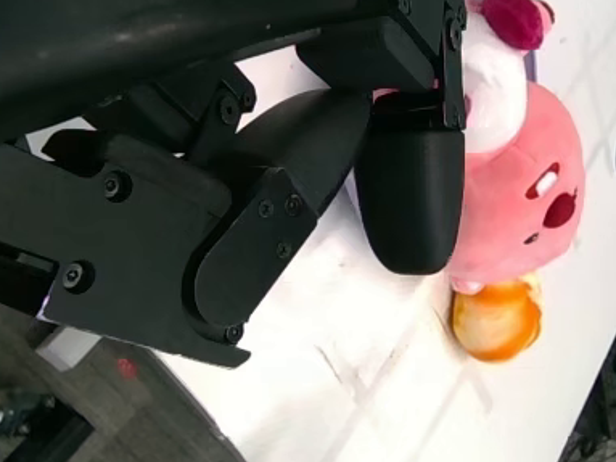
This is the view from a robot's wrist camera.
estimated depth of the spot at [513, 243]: 0.338 m
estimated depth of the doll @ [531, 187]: 0.324 m
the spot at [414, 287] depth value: 0.446 m
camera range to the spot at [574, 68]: 0.551 m
